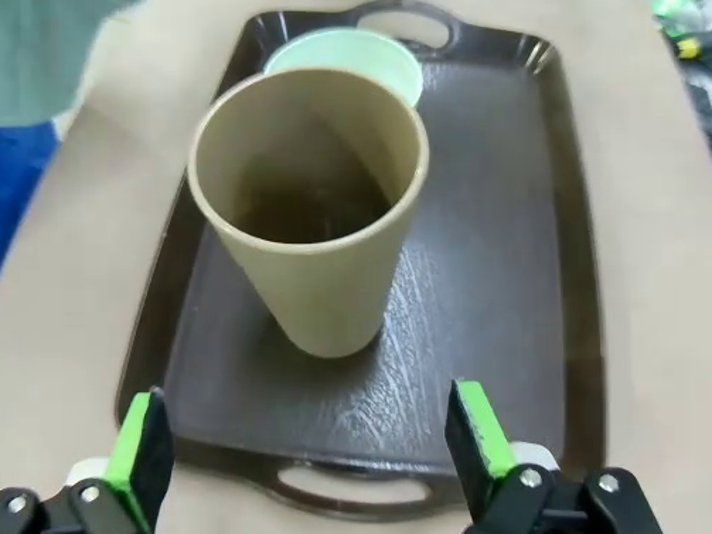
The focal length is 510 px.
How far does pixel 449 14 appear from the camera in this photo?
1.393 feet

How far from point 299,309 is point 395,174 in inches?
2.91

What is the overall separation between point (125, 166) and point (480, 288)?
0.29 m

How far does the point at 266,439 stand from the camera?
0.29 m

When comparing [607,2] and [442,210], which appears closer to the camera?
[442,210]

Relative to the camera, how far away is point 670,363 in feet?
1.02

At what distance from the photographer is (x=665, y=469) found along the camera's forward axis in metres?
0.28

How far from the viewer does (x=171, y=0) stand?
0.49 m

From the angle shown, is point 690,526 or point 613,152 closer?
point 690,526

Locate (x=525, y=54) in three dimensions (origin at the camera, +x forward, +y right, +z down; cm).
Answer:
(42.7, 15.7, -19.4)

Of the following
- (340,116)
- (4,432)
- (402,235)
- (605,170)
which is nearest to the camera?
(402,235)

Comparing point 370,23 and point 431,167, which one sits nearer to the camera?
point 431,167

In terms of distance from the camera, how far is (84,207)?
36.9 centimetres

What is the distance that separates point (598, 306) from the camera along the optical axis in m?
0.30

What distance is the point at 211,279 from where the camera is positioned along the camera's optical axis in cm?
33.7

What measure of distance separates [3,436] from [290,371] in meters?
0.21

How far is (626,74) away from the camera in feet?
1.45

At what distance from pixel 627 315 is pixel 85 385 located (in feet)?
1.23

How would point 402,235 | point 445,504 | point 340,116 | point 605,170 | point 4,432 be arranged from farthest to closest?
point 605,170
point 4,432
point 445,504
point 340,116
point 402,235

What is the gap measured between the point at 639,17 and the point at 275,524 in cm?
62.3

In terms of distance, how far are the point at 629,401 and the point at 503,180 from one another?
184 mm

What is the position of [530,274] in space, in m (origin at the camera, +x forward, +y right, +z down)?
(0.337, 0.119, 0.005)

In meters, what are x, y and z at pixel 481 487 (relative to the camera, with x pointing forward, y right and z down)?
(0.106, 0.028, 0.049)
